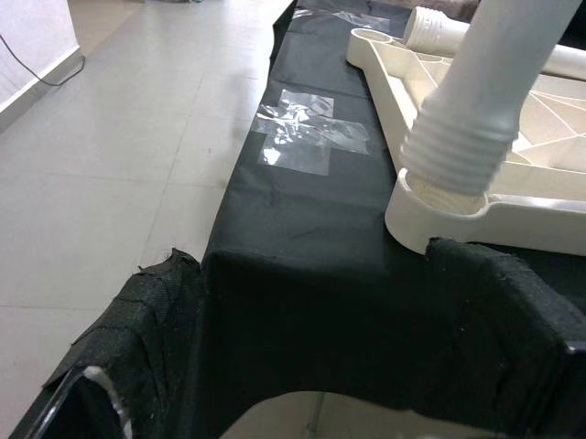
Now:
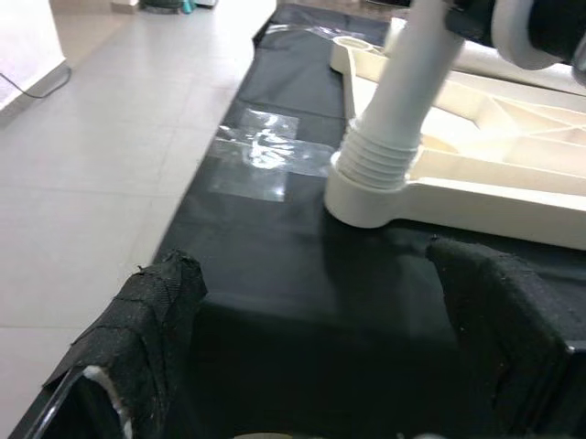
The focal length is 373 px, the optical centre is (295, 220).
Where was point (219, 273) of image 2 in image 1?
[278, 237]
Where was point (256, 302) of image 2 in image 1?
[316, 263]
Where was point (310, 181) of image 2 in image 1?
[352, 157]
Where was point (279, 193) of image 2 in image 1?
[324, 167]
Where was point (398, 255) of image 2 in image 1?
hidden
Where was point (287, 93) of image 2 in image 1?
[320, 75]
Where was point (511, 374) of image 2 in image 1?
on the gripper
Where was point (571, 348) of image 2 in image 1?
on the gripper
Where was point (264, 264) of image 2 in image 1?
[319, 230]
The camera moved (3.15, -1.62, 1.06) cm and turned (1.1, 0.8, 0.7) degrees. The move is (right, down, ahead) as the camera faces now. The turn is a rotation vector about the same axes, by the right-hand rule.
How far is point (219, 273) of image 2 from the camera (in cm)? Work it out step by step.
In image 1: (278, 237)
Lens distortion: small
Without the rotation = (278, 237) rotated by (-1.1, -0.8, -0.7) degrees = (273, 244)
Parallax in x = 273 - 219 = 54 px
Pixels from centre = 273 - 295 = -22 px
Depth = (focal length * move right - pixels from centre * move ahead) / parallax = (373 * 3.15 - (-22) * 1.06) / 54 = (1174.95 - (-23.32)) / 54 = 1198.27 / 54 = 22.2 cm
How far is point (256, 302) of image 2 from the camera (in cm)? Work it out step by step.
In image 1: (316, 263)
Lens distortion: small
Without the rotation = (316, 263) rotated by (-1.1, -0.8, -0.7) degrees = (311, 270)
Parallax in x = 311 - 256 = 55 px
Pixels from centre = 311 - 295 = 16 px
Depth = (focal length * move right - pixels from centre * move ahead) / parallax = (373 * 3.15 - 16 * 1.06) / 55 = (1174.95 - 16.96) / 55 = 1157.99 / 55 = 21.1 cm
